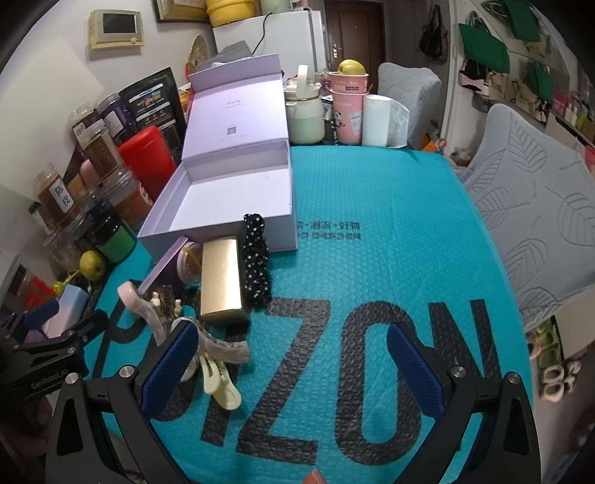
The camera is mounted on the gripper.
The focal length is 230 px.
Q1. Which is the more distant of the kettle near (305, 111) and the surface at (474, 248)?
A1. The kettle near (305, 111)

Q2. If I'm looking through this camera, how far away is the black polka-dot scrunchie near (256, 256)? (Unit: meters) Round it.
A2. 0.24 m

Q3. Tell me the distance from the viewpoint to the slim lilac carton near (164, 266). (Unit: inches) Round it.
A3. 10 in

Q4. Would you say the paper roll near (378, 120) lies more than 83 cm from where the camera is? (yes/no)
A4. No

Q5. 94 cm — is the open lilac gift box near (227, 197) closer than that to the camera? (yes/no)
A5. Yes

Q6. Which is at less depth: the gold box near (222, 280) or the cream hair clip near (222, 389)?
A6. The cream hair clip

